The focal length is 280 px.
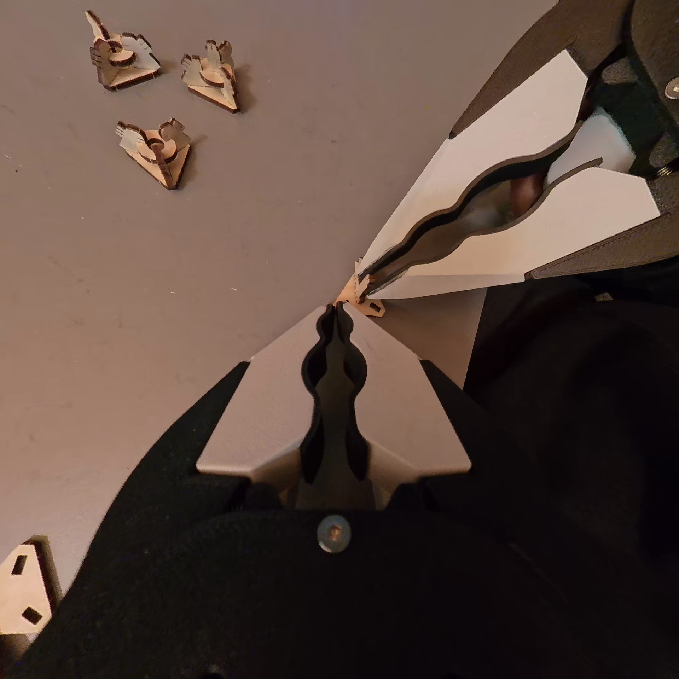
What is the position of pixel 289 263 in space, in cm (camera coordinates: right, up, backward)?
(-2.7, 4.1, -15.5)

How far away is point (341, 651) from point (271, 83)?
0.808ft

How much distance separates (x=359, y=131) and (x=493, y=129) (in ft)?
0.359

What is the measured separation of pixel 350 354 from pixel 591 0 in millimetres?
137

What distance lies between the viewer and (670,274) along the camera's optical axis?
0.667 feet

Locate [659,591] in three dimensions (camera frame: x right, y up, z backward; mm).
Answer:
(142, -112, -127)

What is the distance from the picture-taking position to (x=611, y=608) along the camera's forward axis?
13.0 cm

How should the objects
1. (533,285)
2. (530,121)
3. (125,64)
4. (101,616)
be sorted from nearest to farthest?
(101,616) < (530,121) < (125,64) < (533,285)

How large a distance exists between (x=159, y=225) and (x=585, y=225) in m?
0.181

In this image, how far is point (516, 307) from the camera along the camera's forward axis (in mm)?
196

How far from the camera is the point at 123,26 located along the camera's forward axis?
160 millimetres

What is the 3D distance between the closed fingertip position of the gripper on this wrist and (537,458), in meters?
0.145

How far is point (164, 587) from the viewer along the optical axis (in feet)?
0.144

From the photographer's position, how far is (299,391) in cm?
8.5

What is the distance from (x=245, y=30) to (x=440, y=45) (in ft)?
0.489

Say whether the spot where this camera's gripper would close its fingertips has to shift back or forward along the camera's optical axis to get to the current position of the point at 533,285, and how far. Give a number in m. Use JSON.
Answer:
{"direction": "forward", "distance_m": 0.052}

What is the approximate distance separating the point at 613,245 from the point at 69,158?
0.768 ft

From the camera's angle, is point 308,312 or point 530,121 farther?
point 308,312

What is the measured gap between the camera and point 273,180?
0.533 feet

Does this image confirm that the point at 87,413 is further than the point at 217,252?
No

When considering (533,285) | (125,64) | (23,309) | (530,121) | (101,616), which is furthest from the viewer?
(533,285)

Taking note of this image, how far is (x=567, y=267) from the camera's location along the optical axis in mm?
102

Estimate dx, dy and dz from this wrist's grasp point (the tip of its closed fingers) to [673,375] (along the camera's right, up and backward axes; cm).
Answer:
(18.7, -3.5, -0.7)

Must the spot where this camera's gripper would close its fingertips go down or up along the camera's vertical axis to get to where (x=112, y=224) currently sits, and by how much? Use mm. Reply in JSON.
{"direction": "up", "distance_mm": 41}

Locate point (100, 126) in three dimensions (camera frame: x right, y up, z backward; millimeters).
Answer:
(-121, 108, -145)

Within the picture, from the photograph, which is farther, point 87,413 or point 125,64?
point 125,64

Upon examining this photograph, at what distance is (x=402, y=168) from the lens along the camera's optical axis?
188 millimetres
